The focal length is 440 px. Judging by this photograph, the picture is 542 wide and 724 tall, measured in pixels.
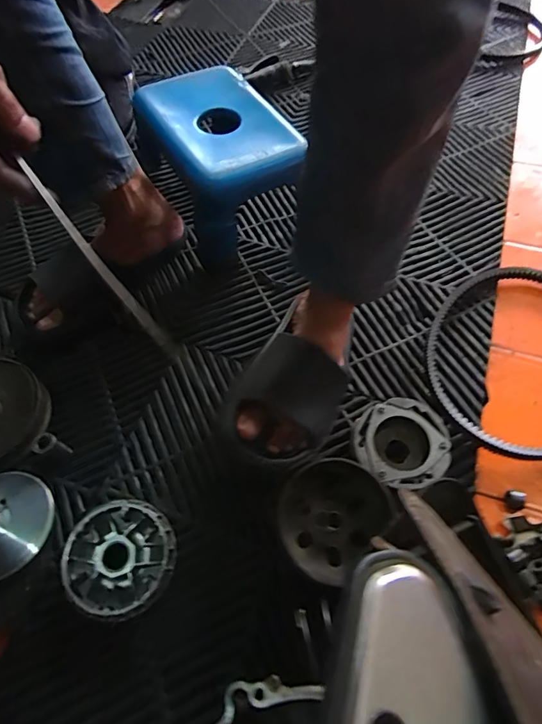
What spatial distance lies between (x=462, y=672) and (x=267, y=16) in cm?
128.7

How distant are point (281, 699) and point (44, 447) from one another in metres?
0.332

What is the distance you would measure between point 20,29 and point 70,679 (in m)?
0.579

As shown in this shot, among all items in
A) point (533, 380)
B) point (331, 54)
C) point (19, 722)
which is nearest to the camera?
point (331, 54)

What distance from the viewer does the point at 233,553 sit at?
46.5 centimetres

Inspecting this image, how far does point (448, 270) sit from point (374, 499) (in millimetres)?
360

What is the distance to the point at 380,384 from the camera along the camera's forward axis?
0.552 m

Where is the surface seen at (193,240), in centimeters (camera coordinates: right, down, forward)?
(-12.0, -18.9, 68.7)

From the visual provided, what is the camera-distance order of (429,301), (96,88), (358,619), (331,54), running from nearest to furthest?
(358,619) < (331,54) < (96,88) < (429,301)

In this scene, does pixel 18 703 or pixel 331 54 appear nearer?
pixel 331 54

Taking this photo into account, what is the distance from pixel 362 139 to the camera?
0.345m

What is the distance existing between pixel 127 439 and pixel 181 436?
2.44 inches

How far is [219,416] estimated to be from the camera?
542 mm

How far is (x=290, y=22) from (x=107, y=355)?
0.940 meters

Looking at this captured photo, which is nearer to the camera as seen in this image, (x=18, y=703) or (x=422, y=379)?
(x=18, y=703)

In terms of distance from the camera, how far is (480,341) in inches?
22.42

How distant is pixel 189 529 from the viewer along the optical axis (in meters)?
0.475

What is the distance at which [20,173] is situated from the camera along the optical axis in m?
0.310

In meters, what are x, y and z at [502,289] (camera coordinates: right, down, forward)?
(0.326, -0.102, 0.615)

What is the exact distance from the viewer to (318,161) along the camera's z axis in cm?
38.7

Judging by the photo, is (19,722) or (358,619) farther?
(19,722)

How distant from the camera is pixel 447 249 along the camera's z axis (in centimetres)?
66.6

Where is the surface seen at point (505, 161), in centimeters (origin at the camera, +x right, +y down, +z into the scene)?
(40.8, -34.8, 75.8)
